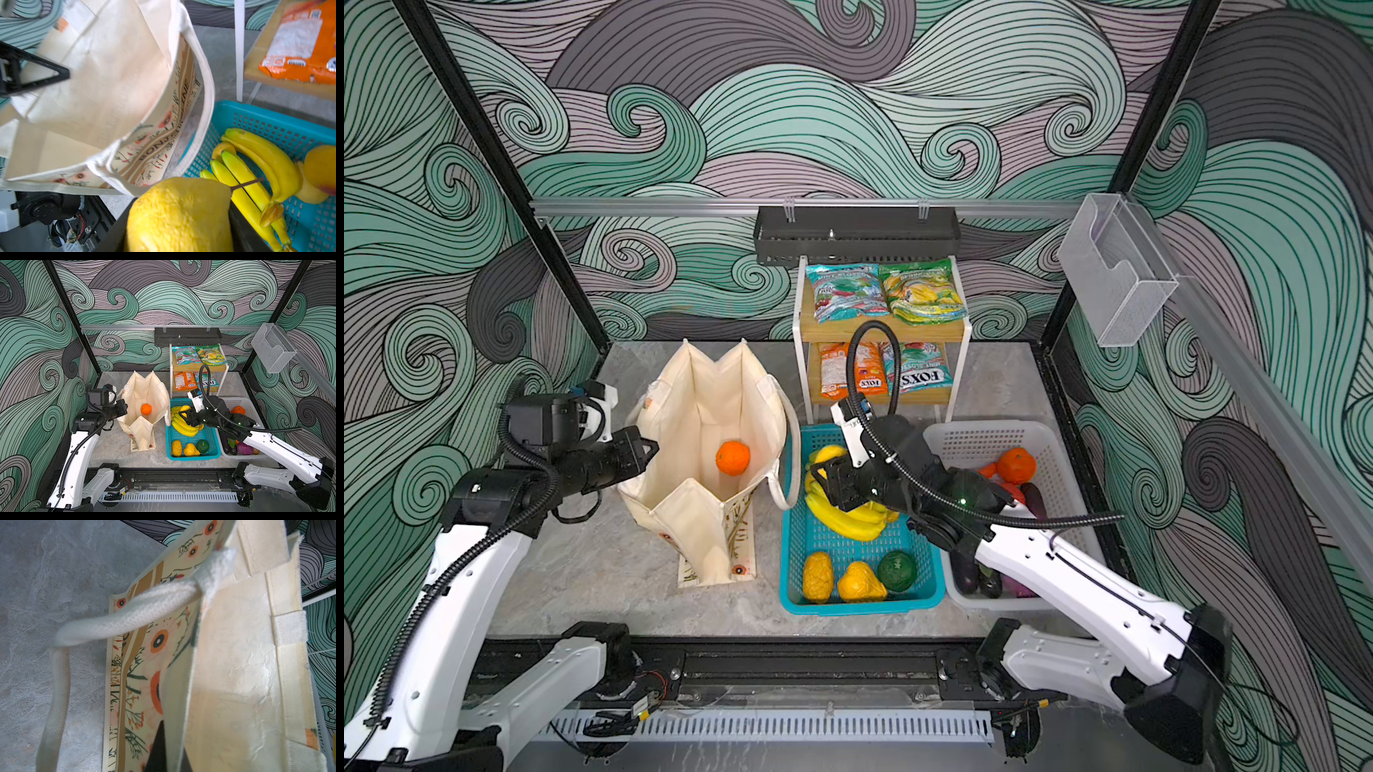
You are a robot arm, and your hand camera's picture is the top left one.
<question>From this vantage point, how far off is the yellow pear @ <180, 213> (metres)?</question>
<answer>0.061</answer>
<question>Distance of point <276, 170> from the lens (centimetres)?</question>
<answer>23.8</answer>
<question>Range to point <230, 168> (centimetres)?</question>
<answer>26.4</answer>
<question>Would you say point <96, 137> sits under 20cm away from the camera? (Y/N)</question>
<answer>N</answer>
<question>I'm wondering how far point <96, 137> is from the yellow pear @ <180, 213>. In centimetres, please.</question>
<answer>30.4</answer>
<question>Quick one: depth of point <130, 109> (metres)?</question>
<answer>0.353</answer>
